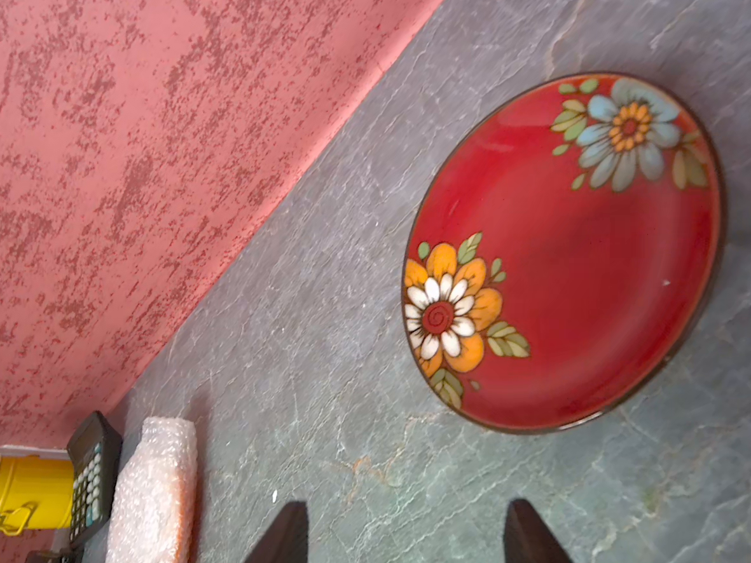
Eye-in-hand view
The red flowered plate seen at (565, 244) lands on which side, left or right, if the image is flipped top-to-bottom? Answer: Right
To centre the red flowered plate seen at (565, 244) by extending the frame, which side should I extend, right or left? Answer: Right
